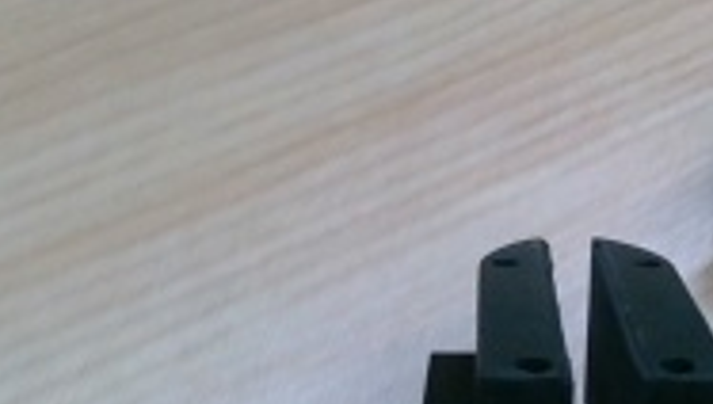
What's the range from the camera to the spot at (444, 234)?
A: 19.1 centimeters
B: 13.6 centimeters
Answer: B
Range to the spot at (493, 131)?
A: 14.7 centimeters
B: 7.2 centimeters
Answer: A
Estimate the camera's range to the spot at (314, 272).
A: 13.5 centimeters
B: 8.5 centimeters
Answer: A
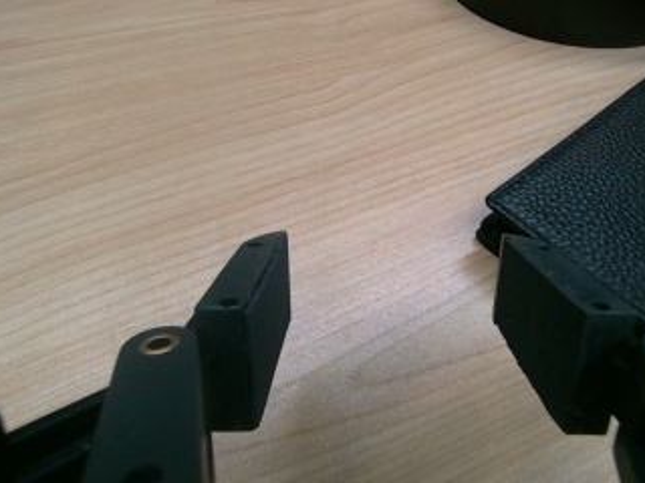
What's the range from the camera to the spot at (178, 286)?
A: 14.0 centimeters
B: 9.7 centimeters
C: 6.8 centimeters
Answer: A
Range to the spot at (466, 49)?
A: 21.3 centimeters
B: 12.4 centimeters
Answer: A
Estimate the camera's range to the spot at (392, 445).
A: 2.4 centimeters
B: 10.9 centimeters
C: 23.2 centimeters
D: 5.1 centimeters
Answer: B
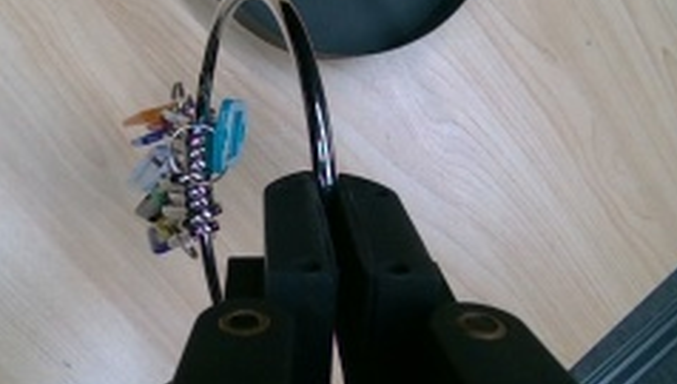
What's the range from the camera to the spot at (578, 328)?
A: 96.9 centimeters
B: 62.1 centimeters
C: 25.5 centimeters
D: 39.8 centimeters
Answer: D
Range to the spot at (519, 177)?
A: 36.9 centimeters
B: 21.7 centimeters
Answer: A
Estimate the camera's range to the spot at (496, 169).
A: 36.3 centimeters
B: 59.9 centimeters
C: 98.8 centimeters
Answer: A
